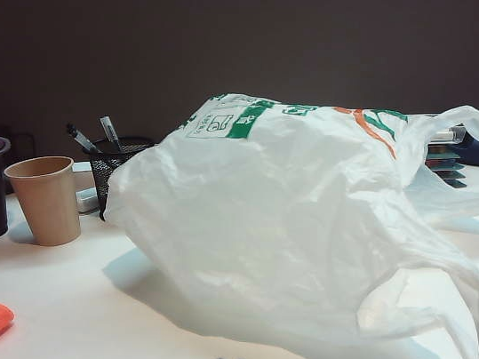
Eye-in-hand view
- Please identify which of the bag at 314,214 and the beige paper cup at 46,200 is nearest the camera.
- The bag
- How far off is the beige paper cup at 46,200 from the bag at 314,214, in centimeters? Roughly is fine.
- 33 centimeters
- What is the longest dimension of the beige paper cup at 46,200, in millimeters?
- 113 millimeters
